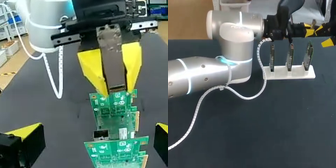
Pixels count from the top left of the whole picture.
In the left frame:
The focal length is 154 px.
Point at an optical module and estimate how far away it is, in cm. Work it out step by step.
Pixel: (113, 48)
Endpoints: (101, 59), (123, 57)
Span in the image = √((123 − 101)² + (59 − 57)²) = 22 px
Actual span ≈ 1.4 cm
Distance from the camera = focal length × actual span / span in the image = 154 × 1.4 / 22 = 9.8 cm
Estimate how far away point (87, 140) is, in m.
0.30
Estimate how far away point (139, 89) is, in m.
0.42
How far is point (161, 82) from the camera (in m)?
0.44
